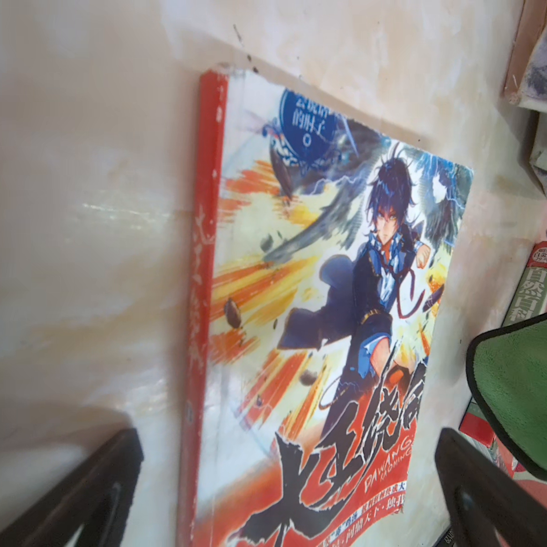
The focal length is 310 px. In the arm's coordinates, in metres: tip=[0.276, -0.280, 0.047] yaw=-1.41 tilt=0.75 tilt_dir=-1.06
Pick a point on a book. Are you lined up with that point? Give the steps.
Book: pixel (328, 209)
Spot straight below the gripper: (255, 410)
Error right in the picture ~ 0.033 m
Error up in the picture ~ 0.064 m
Picture right, in the arm's axes = (cos(yaw), sin(yaw)) = (cos(-1.41), sin(-1.41)) = (0.160, -0.987)
Picture up, in the arm's axes = (-sin(yaw), cos(yaw)) = (0.987, 0.160)
Move = error right * picture right + error up * picture up = 0.033 * (0.160, -0.987) + 0.064 * (0.987, 0.160) = (0.068, -0.022) m
Goal = tip + move = (0.276, -0.280) + (0.068, -0.022) = (0.344, -0.302) m
Length of the move = sqrt(0.068**2 + (-0.022)**2) = 0.071 m
Lined up (within 0.02 m)? 0.071 >= 0.02, so no
